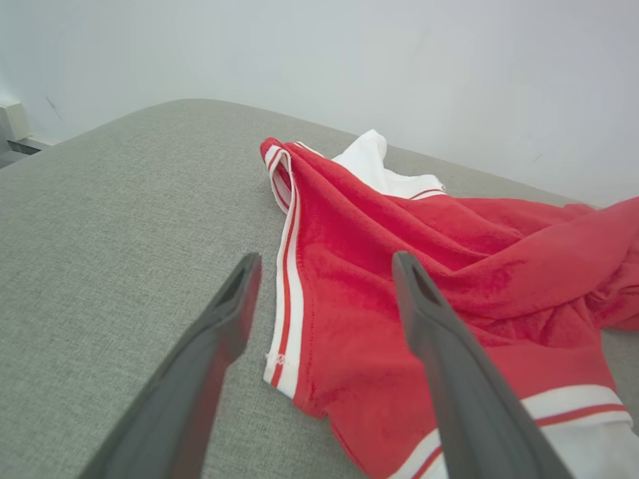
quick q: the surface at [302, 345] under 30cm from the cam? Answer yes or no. yes
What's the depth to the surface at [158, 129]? 36.3cm
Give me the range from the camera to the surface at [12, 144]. 76.3cm
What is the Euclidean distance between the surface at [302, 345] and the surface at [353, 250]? 7.9cm
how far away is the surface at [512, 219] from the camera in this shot 27.6cm
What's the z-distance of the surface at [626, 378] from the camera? 19.8cm
